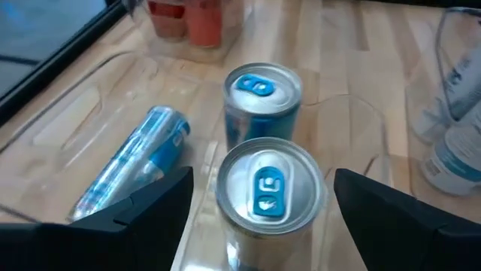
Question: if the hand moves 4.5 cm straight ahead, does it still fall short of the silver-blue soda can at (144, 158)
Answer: Yes

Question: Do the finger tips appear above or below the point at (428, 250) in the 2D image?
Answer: Above

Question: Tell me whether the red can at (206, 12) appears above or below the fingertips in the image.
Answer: Above

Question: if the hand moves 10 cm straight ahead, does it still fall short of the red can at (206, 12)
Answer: Yes

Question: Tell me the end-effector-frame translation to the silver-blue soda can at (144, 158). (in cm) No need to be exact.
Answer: left: 10, down: 4 and forward: 11

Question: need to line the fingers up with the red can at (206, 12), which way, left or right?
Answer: left

